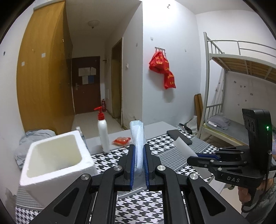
Question: Is the red packet near (121, 140) farther from the camera than the white pump bottle near (103, 134), or is it the other way around?
Answer: the red packet

Question: From this vantage point, how far off is point (127, 126)?
Answer: 7.4 ft

Question: What is the distance between the camera and point (141, 81)?
Answer: 4.8 ft

Question: How far does point (96, 115) sit from the white pump bottle near (103, 134)?
Answer: 10.4 ft

Question: The red packet near (121, 140) and point (127, 126): distance?
Answer: 5.7 ft

Question: depth of point (88, 63)
Answer: 10.1 ft

Question: Distance from camera: which is greater, point (219, 111) or point (96, 115)?
Answer: point (96, 115)

